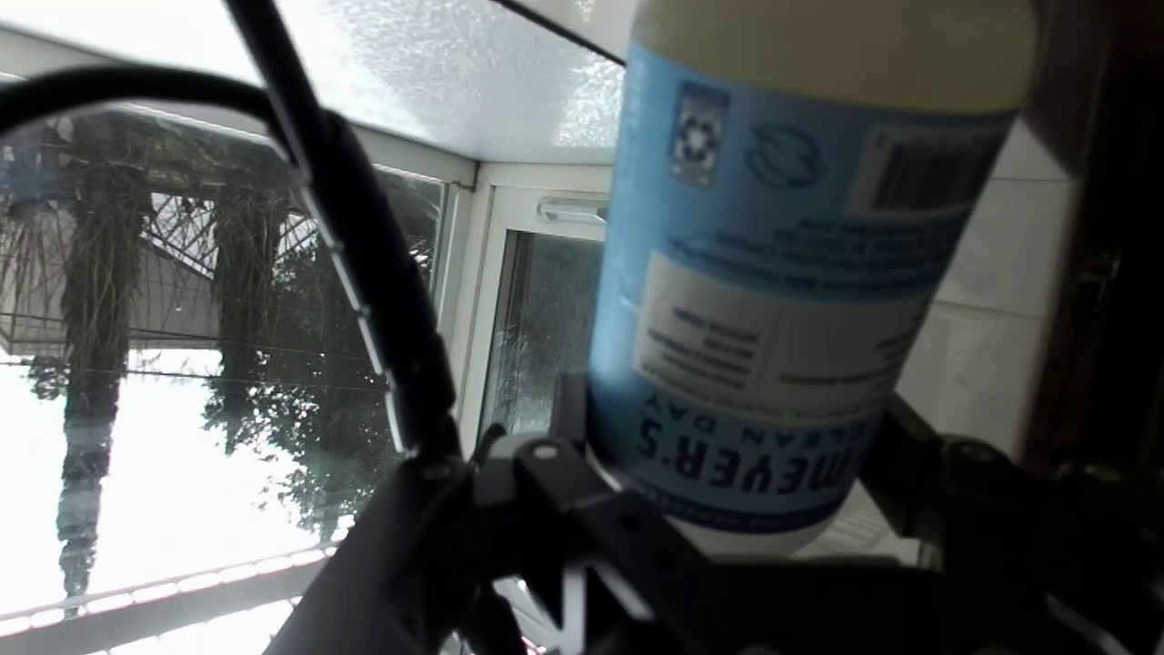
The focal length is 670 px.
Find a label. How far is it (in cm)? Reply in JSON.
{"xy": [755, 272], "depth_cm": 10.0}
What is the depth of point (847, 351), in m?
0.107
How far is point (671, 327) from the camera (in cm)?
11.1
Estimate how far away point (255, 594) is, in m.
0.436
